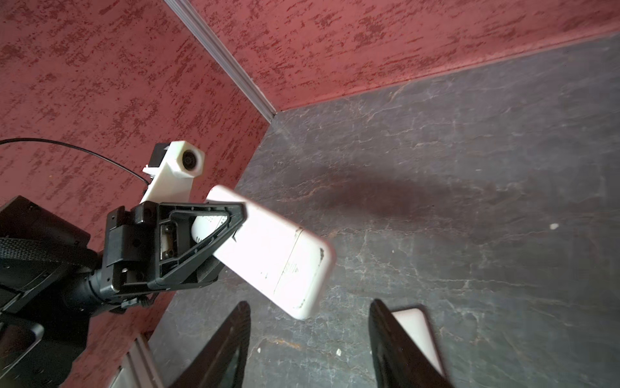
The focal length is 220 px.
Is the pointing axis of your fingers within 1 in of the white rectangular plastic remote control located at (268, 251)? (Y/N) N
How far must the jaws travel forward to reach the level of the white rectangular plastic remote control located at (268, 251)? 6.9 cm
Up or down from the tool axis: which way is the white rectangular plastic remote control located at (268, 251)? down
